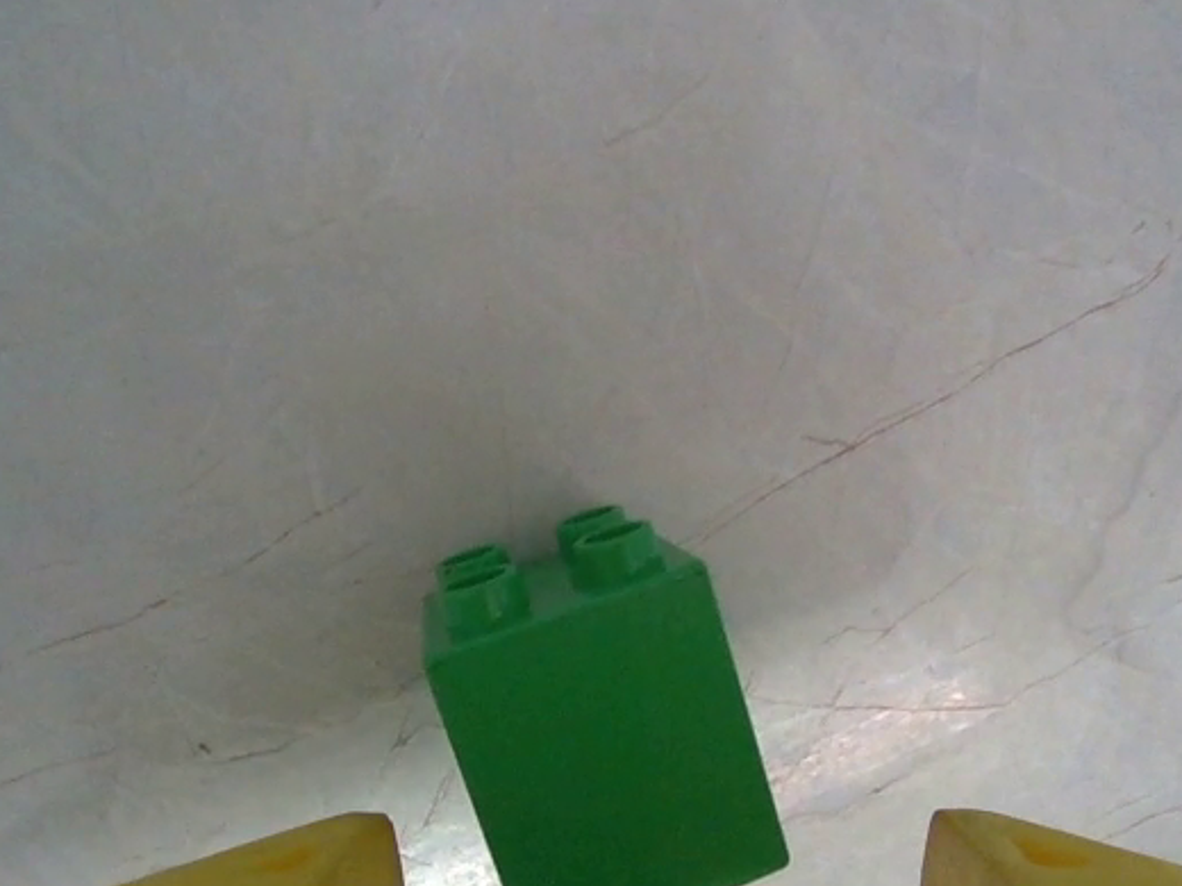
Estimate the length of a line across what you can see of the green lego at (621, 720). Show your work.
Real size ~ 3.0 cm
Endpoints: (462, 774), (736, 682)
Size in pixels = sqrt((736 - 462)**2 + (774 - 682)**2) = 289 px
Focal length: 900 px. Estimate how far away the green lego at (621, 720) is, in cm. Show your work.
Distance from the camera = focal length * real size / size in pixels = 900 * 3.0 / 289 = 9.3 cm
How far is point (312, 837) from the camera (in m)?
0.083
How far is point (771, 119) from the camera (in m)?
0.123
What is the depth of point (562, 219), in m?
0.118
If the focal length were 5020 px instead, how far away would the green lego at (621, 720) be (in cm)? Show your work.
Distance from the camera = focal length * real size / size in pixels = 5020 * 3.0 / 289 = 52.1 cm
